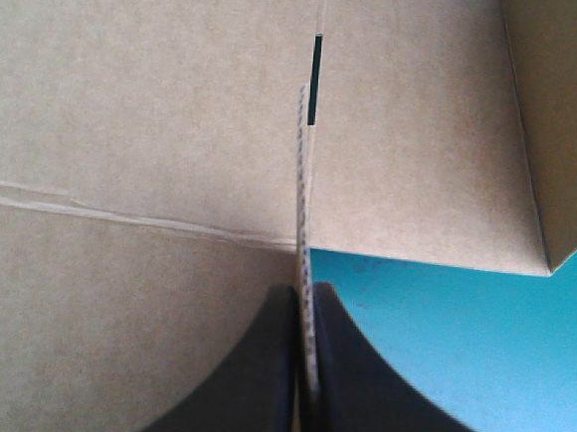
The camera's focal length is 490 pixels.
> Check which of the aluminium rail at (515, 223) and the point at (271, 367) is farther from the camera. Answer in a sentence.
I don't see an aluminium rail.
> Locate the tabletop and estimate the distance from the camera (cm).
(424, 352), 26.7 centimetres
